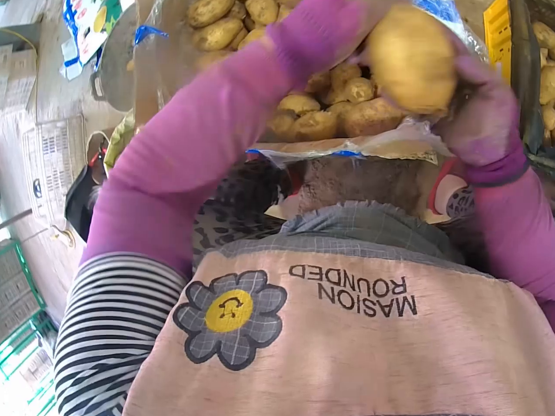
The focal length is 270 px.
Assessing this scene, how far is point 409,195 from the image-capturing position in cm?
64.9

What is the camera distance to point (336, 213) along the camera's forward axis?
341 millimetres

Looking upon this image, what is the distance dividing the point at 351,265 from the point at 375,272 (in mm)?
18

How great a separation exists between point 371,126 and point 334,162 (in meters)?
0.30

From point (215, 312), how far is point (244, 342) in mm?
28

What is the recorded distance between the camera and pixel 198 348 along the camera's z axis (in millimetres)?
123

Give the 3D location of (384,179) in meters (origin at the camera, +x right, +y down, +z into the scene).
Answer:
(0.278, -0.080, 0.662)

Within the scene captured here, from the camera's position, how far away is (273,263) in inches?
6.92

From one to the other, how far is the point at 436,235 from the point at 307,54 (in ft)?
0.90

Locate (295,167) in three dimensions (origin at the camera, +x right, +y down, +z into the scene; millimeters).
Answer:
(50, -113, 733)

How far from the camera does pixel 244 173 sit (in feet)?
1.77

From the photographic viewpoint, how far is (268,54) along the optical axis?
185 millimetres

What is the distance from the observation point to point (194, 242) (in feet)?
1.29

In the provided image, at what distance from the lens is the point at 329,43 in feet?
0.55

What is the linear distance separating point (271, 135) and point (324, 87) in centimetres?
14.2

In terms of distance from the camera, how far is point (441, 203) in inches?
22.46

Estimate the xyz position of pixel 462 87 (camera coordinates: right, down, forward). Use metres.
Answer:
(0.160, -0.114, 0.179)
